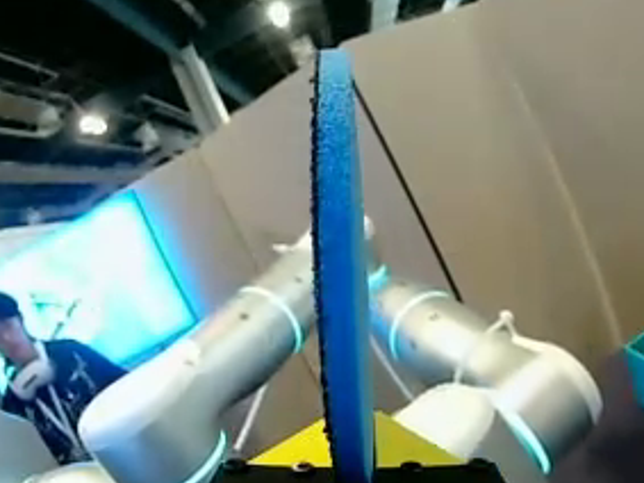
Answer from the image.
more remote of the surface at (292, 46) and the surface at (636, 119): The surface at (292, 46).
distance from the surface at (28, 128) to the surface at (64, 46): 3.9ft.
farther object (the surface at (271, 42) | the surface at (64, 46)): The surface at (271, 42).
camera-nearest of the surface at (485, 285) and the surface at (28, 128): The surface at (485, 285).
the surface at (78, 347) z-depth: 5.3ft.
